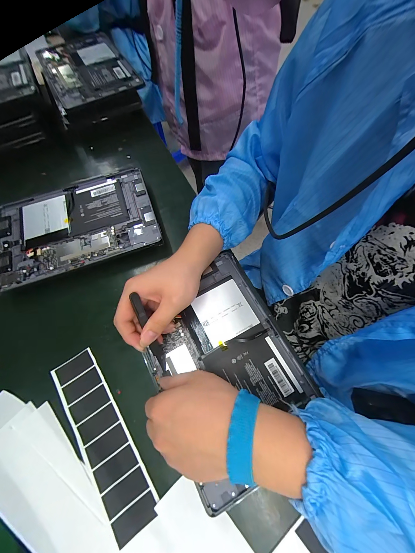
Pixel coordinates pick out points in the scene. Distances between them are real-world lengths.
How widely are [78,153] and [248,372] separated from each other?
21.54 inches

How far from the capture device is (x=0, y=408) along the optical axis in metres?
0.27

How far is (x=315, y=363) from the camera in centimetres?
31.6

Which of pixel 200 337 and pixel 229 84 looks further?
pixel 229 84

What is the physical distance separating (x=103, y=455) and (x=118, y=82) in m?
0.67

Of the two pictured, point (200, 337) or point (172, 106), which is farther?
point (172, 106)

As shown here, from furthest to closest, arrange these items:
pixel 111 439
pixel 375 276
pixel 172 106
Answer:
pixel 172 106
pixel 111 439
pixel 375 276

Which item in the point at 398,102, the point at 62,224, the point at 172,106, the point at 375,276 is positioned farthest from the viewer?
the point at 172,106

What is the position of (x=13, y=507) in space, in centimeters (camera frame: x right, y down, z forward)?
(-22.2, 26.5, 23.5)

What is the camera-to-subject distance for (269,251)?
0.31 metres

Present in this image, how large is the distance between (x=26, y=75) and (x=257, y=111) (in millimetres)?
488

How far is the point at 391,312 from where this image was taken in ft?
0.68

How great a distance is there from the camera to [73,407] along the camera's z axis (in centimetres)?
27.3

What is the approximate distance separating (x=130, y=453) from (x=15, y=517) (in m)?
0.13

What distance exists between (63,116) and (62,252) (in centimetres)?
30.6

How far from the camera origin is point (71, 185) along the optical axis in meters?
0.37

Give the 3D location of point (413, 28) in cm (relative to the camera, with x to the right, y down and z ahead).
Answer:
(13.5, -16.2, 13.4)

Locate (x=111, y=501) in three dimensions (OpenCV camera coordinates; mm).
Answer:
(-111, 261, 237)

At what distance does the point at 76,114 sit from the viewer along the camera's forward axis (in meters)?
0.42

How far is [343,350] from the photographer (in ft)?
0.87

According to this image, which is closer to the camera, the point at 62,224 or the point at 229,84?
the point at 62,224

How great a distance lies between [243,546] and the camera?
223mm

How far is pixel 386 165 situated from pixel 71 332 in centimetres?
39.0
